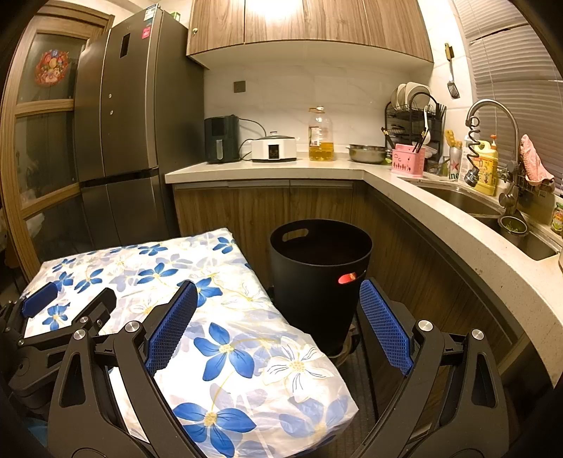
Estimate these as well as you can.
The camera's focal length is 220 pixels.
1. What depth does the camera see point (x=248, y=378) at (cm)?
22.9
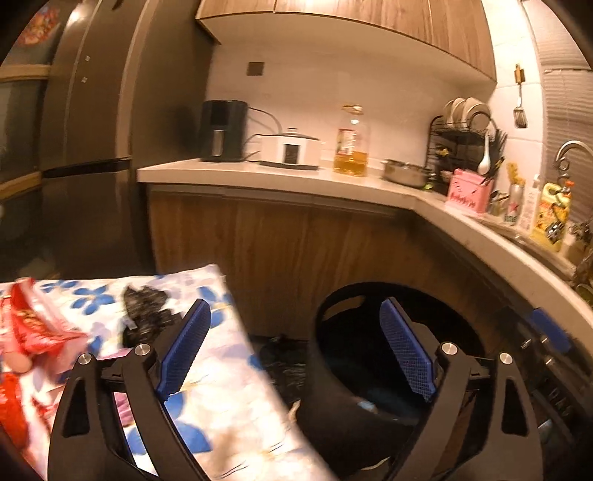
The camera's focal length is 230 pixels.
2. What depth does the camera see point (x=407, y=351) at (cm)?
7.9
